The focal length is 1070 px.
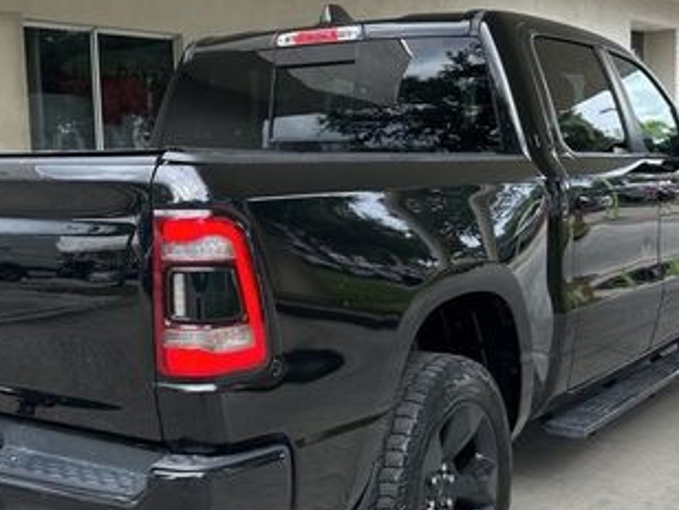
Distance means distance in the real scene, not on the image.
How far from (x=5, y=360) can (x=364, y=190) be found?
1096mm

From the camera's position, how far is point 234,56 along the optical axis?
14.8ft

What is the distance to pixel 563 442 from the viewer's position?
17.9 feet

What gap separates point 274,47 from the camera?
4418 millimetres

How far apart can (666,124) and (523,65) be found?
186 cm

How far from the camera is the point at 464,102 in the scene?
163 inches

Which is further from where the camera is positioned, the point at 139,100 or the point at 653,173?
the point at 139,100

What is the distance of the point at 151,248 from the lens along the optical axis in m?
2.52

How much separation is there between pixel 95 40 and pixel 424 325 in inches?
319

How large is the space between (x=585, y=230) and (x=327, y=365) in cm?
187

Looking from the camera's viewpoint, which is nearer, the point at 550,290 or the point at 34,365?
the point at 34,365

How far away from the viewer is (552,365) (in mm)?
4133

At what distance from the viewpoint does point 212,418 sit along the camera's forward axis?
251 cm

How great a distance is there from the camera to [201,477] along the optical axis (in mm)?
2478

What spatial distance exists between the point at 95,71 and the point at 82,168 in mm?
8531

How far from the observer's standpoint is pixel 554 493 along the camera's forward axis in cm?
470

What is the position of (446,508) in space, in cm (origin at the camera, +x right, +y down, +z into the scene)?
(33, 80, 341)

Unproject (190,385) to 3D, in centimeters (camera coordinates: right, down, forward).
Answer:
(-35, 31, 250)

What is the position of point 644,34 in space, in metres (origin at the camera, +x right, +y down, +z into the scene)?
(7.71, -5.61, 28.17)

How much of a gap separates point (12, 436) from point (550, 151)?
236 centimetres

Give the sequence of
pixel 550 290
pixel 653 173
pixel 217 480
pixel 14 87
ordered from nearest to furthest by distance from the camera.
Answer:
pixel 217 480 → pixel 550 290 → pixel 653 173 → pixel 14 87

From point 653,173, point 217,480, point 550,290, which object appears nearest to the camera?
point 217,480

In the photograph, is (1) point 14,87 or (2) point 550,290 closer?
(2) point 550,290
